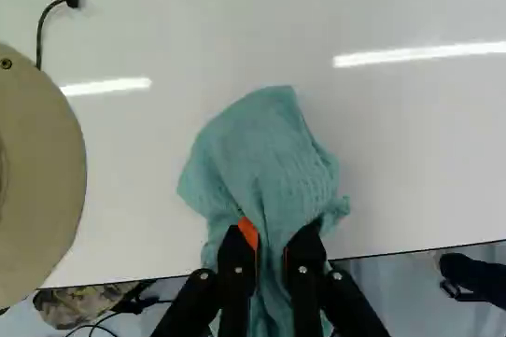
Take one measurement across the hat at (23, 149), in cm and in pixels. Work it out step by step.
Physical span ~ 28.2 cm
Edge pixels: (23, 56), (23, 297)
Span in the image = 297 - 56 = 241 px
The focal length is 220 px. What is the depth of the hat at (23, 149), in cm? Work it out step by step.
Depth = focal length * physical span / span in the image = 220 * 28.2 / 241 = 25.7 cm
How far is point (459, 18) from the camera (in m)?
0.235
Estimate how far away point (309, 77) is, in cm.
24.3
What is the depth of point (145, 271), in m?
0.257
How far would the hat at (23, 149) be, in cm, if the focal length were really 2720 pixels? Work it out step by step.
Depth = focal length * physical span / span in the image = 2720 * 28.2 / 241 = 318.3 cm
